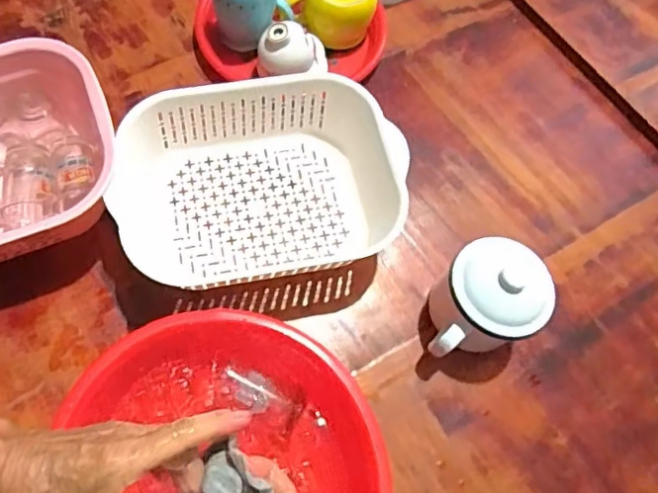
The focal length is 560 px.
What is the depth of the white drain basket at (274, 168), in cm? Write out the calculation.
Opposite edges: (103, 201), (408, 152)
Actual size ≈ 34.1 cm
Size in pixels = √((408 - 103)² + (201 - 152)²) = 309 px
Distance = focal length × actual size / size in pixels = 560 × 34.1 / 309 = 61.8 cm
